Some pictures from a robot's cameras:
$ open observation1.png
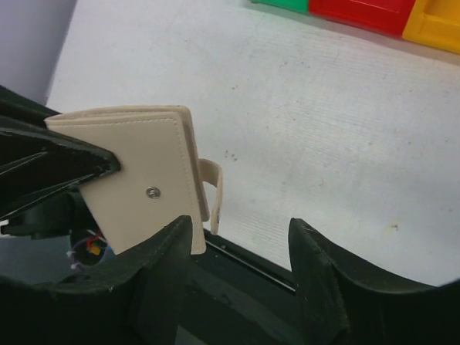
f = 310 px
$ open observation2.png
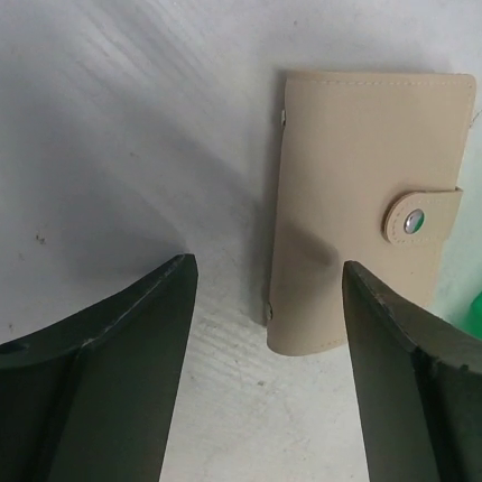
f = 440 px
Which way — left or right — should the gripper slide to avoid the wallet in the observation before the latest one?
right

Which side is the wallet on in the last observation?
right

